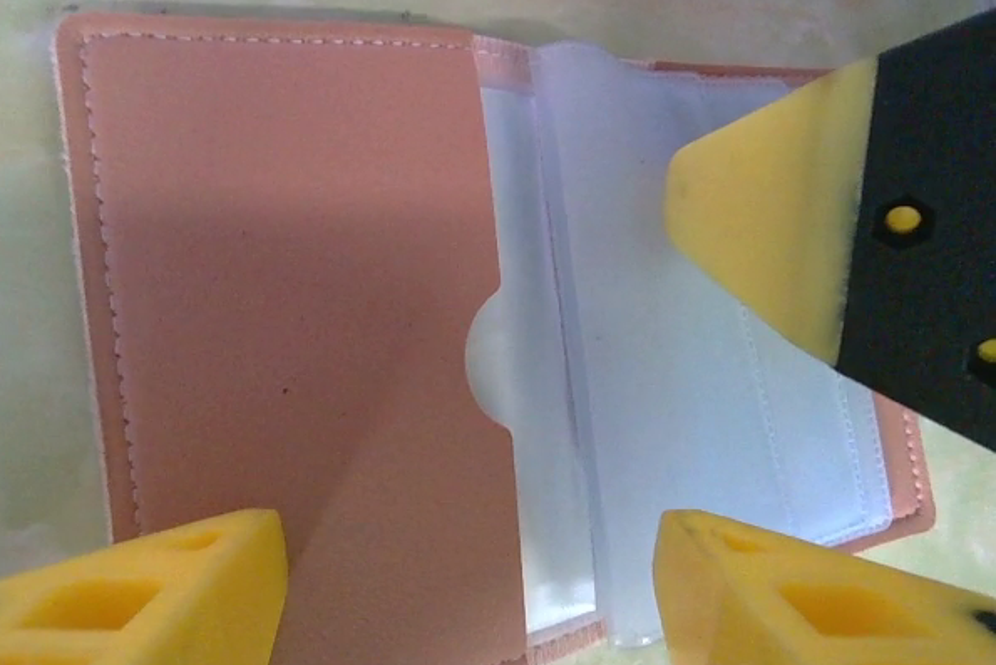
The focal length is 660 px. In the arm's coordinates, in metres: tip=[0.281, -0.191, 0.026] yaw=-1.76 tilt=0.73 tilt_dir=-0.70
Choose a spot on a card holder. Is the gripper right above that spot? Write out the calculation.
Card holder: pixel (287, 186)
Spot straight below the gripper: (448, 490)
Gap right in the picture ≈ -0.027 m
Gap up in the picture ≈ 0.045 m
Picture right, in the arm's axes = (cos(yaw), sin(yaw)) = (cos(-1.76), sin(-1.76)) = (-0.188, -0.982)
Picture up, in the arm's axes = (-sin(yaw), cos(yaw)) = (0.982, -0.188)
Move = gap right * picture right + gap up * picture up = -0.027 * (-0.188, -0.982) + 0.045 * (0.982, -0.188) = (0.049, 0.018) m
New position = tip + move = (0.281, -0.191) + (0.049, 0.018) = (0.330, -0.173) m
Distance to move = sqrt(0.049^2 + 0.018^2) = 0.052 m
Lined up (within 0.02 m)? 0.052 >= 0.02, so no
